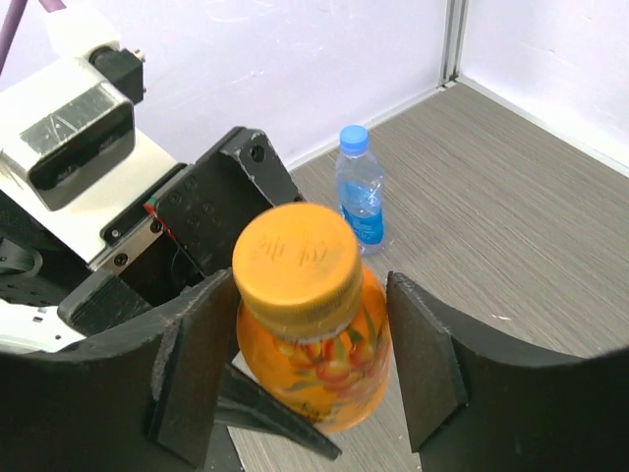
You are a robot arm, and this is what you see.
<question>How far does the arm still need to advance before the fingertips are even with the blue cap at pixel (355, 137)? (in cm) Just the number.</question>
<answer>27.9</answer>
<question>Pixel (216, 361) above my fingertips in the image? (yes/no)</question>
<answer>no</answer>
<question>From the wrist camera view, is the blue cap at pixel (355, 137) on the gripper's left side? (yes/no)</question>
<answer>no</answer>
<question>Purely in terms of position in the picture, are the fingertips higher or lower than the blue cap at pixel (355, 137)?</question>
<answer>lower</answer>
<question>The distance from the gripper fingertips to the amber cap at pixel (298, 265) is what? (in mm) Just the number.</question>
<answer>42</answer>
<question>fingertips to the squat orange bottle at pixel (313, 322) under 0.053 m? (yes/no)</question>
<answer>yes</answer>
